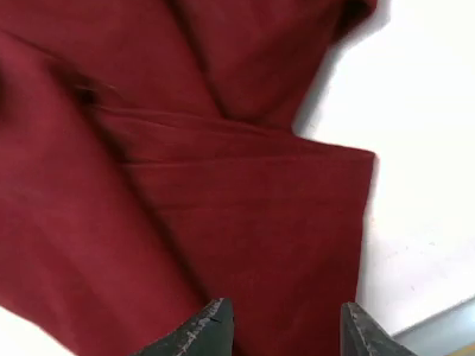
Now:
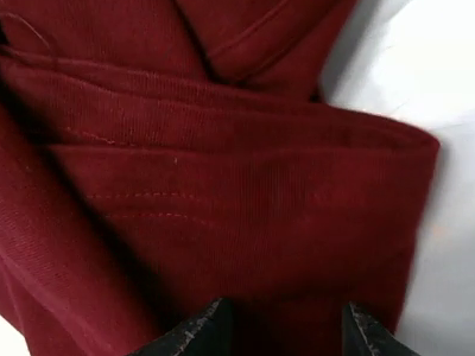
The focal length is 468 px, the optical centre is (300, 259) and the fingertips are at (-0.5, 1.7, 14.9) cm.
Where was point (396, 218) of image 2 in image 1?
[350, 208]
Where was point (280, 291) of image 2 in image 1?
[273, 267]
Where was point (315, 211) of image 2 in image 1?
[298, 203]
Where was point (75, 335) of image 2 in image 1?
[121, 311]
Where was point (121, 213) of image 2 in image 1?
[169, 209]
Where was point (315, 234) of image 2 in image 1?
[296, 223]
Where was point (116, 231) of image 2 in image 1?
[165, 223]
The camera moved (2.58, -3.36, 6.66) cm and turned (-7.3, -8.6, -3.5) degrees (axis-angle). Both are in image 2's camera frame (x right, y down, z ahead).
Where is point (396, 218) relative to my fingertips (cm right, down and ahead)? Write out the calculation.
Same point in image 1: (350, 208)
Lens distortion: small
Corrected for the turn = (350, 208) rotated by (7.3, 8.6, 3.5) degrees = (430, 150)
Shift in y = 150 - 218 = -68 px
Pixels from centre = 150 - 259 = -109 px
Depth = (focal length * move down - pixels from centre * move ahead) / shift = (468 * (-3.36) - (-109) * 6.66) / (-68) = (-1572.48 - (-725.94)) / (-68) = -846.54 / (-68) = 12.4 cm
Right of the camera = (x - centre x) * depth / focal length = (396 - 300) * 12.4 / 468 = 2.5 cm
Down from the camera = (y - centre y) * depth / focal length = (218 - 259) * 12.4 / 468 = -1.1 cm
From the fingertips = (right, down, depth) - fingertips = (2.5, -1.1, 12.4) - (-0.5, 1.7, 14.9) = (3.0, -2.8, -2.5) cm
Between the fingers? no
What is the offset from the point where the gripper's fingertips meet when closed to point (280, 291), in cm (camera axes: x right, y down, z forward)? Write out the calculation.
Same point in image 1: (273, 267)
Lens distortion: small
Corrected for the turn = (273, 267) rotated by (7.3, 8.6, 3.5) degrees = (345, 208)
Shift in y = 208 - 291 = -83 px
Pixels from centre = 208 - 259 = -51 px
Depth = (focal length * move down - pixels from centre * move ahead) / shift = (468 * (-3.36) - (-51) * 6.66) / (-83) = (-1572.48 - (-339.66)) / (-83) = -1232.82 / (-83) = 14.9 cm
Right of the camera = (x - centre x) * depth / focal length = (280 - 300) * 14.9 / 468 = -0.6 cm
Down from the camera = (y - centre y) * depth / focal length = (291 - 259) * 14.9 / 468 = 1.0 cm
From the fingertips = (right, down, depth) - fingertips = (-0.6, 1.0, 14.9) - (-0.5, 1.7, 14.9) = (-0.1, -0.7, 0.0) cm
Between the fingers? yes
